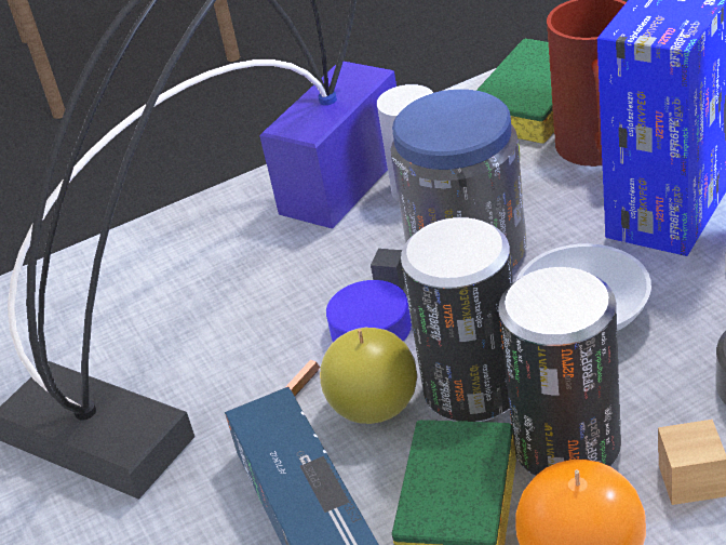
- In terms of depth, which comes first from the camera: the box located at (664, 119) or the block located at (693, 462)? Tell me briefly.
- The block, it seems.
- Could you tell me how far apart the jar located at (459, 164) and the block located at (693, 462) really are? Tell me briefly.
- About 25.6 centimetres, straight-line.
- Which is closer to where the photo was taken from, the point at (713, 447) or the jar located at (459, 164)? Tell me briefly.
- It looks like the point at (713, 447) is nearer.
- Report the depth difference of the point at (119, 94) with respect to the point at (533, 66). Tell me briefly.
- Close to 157.7 centimetres.
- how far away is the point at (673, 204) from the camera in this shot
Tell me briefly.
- It's about 90.5 centimetres away.
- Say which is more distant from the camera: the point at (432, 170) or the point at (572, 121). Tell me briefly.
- Farther: the point at (572, 121)
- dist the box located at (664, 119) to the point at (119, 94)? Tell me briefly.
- About 197.2 centimetres, straight-line.
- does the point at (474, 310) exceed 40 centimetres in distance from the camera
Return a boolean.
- true
